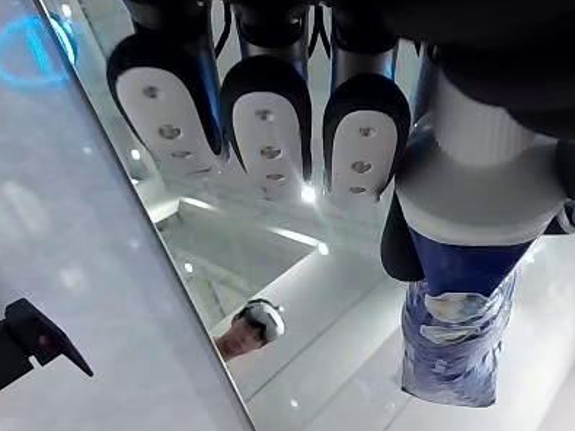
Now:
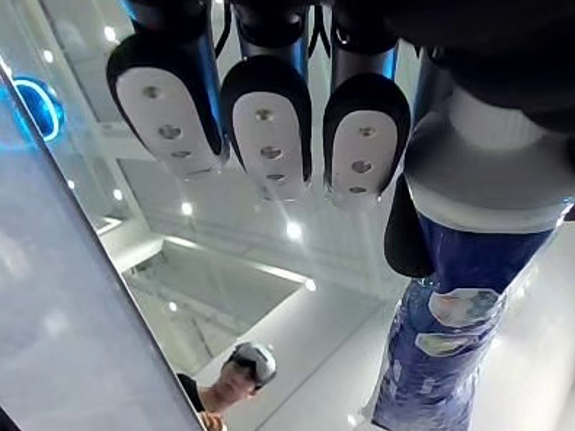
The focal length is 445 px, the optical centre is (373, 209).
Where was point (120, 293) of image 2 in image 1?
[138, 214]
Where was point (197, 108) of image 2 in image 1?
on the gripper
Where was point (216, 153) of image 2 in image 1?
on the gripper
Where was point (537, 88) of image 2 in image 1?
on the gripper
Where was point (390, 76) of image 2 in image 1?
on the gripper
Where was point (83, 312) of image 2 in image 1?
[104, 229]
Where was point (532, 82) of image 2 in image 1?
on the gripper
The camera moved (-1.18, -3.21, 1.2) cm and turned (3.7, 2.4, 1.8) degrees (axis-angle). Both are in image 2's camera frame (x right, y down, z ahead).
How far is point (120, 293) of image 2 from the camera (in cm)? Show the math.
In image 1: (138, 214)
Lens distortion: small
With the camera's turn undone = (138, 214) rotated by (-3.7, -2.4, -1.8) degrees = (113, 251)
Disparity in y = 251 - 293 = -42 px
Pixels from centre = 251 - 209 = 42 px
Depth = (focal length × move down - pixels from centre × move ahead) / disparity = (445 × (-3.21) - 42 × 1.2) / (-42) = (-1428.45 - 50.4) / (-42) = -1478.85 / (-42) = 35.2 cm
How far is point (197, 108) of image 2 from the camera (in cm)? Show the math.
In image 1: it moves with the camera, so can't triangulate
Estimated depth ≈ 8.8 cm
